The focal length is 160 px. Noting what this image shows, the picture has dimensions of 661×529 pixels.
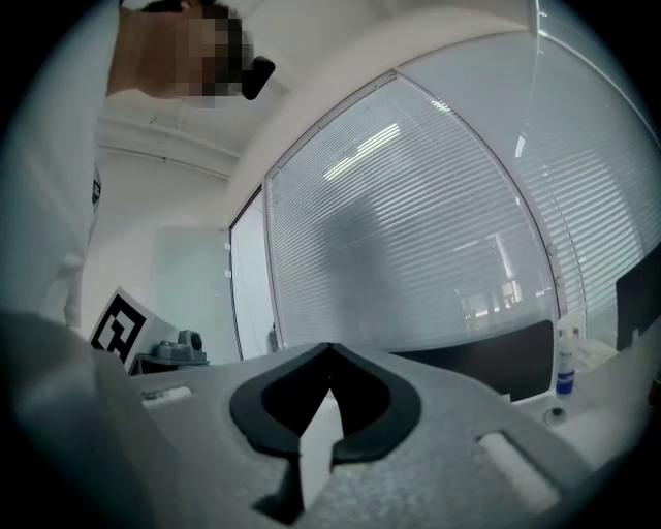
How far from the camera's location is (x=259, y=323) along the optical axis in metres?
1.328

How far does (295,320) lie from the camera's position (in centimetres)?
79.4

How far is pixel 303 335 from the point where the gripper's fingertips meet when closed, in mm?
731

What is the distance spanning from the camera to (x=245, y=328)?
4.602ft

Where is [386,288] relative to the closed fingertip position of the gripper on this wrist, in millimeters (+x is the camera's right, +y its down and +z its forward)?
(199, 31, 418)

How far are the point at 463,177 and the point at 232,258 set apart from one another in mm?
1912

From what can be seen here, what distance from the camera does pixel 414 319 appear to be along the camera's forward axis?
17.89 inches

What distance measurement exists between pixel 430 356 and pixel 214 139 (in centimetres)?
290.4

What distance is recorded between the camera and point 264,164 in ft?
3.905

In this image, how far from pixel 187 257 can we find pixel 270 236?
1.040 meters

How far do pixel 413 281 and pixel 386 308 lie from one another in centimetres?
13.1

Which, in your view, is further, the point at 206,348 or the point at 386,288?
the point at 206,348

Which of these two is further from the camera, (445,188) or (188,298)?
(188,298)

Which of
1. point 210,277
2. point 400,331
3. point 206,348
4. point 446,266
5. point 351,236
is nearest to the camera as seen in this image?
point 446,266

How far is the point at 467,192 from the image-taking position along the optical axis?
37.2 cm

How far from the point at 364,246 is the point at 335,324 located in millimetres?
348

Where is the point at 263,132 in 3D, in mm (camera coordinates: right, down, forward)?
(-756, -1470, 1358)

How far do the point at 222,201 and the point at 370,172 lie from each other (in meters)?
1.997

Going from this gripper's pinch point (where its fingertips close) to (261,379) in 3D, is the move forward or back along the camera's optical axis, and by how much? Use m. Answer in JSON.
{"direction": "back", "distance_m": 0.052}

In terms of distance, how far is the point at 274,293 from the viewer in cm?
90.7

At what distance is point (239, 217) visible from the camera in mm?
1491

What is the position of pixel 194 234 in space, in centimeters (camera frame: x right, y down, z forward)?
(-145.0, -32.4, 133.0)

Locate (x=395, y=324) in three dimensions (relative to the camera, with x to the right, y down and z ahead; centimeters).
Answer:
(21.5, 20.6, 49.2)

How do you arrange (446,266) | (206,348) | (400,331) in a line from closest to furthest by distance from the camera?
(446,266), (400,331), (206,348)

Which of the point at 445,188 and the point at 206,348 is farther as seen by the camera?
the point at 206,348

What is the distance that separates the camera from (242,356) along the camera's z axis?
1286 millimetres

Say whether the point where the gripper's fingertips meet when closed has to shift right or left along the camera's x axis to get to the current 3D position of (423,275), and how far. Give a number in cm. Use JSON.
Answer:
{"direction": "right", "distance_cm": 29.7}
